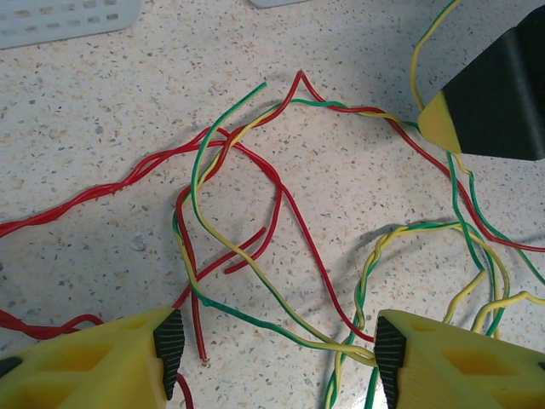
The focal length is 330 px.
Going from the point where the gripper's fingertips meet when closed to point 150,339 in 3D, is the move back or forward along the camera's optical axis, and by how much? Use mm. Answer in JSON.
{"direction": "back", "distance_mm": 19}

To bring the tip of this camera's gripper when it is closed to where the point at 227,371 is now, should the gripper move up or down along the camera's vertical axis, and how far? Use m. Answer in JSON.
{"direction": "down", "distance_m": 0.051}

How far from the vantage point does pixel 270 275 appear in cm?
18.8

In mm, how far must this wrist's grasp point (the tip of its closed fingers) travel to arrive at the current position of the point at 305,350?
100

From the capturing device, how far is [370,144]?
0.772ft

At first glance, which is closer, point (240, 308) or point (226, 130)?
point (240, 308)

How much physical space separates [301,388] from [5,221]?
0.569 feet

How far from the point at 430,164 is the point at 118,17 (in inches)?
9.20

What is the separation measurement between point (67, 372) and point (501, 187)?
29.2 cm

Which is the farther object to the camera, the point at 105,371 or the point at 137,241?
the point at 137,241

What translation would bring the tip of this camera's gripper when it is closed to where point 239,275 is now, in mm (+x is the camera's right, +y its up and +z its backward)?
(-19, -5, -91)

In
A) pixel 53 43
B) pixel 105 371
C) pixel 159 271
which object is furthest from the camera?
pixel 53 43

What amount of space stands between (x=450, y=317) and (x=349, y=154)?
0.400ft

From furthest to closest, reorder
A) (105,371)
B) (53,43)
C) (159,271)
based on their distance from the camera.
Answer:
(53,43), (159,271), (105,371)

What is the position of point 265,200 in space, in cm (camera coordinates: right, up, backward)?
(-0.4, 0.2, -20.2)

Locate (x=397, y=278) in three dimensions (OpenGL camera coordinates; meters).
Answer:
(0.078, -0.047, -0.208)

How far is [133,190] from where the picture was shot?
0.604 feet

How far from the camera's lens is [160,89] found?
0.681ft

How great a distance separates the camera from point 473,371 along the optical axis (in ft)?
0.234

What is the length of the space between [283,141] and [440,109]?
0.093m

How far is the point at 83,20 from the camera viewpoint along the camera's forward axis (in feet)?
0.650

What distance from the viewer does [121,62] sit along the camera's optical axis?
20.6 centimetres

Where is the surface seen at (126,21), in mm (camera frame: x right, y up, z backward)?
(-94, 118, -212)

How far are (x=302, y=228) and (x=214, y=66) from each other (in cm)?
12.4

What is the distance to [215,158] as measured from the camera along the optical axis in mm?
200

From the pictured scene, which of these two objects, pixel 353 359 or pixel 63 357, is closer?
pixel 63 357

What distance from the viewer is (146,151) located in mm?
193
